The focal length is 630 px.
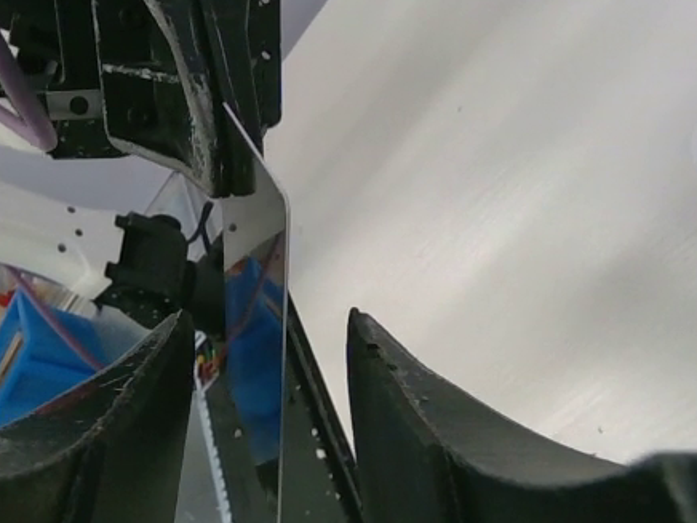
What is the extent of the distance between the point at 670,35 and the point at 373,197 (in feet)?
0.786

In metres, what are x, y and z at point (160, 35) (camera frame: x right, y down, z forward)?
(-0.056, -0.067, 0.179)

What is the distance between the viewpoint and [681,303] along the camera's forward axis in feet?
1.091

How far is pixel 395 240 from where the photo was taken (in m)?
0.496

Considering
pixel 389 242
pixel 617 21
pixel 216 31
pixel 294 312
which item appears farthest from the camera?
pixel 294 312

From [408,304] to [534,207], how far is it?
0.113m

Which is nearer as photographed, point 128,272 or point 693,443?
point 693,443

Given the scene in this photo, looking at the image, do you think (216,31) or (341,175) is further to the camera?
(341,175)

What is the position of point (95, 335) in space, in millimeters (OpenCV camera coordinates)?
(-348, 101, 833)

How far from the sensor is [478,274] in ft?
1.406

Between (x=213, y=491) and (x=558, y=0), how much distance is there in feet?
1.584

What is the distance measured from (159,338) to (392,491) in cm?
5.4

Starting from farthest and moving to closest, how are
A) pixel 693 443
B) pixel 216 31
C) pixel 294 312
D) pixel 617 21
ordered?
pixel 294 312 → pixel 617 21 → pixel 693 443 → pixel 216 31

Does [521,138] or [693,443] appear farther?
[521,138]

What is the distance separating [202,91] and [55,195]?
2.512 ft

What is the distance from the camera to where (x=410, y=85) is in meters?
0.544

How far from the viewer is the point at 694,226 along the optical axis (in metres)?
0.340

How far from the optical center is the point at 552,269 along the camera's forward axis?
39.1cm

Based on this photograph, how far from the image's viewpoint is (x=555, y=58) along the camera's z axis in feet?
1.446

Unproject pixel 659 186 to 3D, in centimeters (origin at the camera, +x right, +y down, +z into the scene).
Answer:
(17.1, -4.2, 36.0)

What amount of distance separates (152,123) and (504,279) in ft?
0.916

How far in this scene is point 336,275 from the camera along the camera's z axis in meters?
0.534

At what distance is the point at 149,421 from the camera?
92 mm
